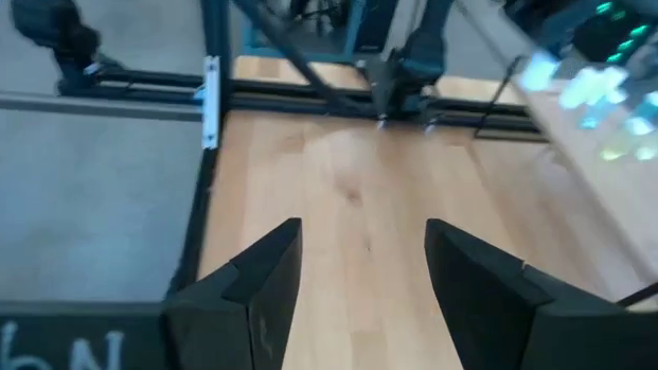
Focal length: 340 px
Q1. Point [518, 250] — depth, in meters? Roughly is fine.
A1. 0.55 m

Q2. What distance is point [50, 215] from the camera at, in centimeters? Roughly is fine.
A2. 133 cm

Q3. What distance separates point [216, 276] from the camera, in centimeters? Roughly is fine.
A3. 7 cm

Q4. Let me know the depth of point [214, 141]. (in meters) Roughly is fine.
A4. 0.58 m

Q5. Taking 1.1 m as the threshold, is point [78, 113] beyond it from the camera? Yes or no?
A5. yes

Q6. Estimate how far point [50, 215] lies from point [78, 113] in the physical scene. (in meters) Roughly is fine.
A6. 0.64 m

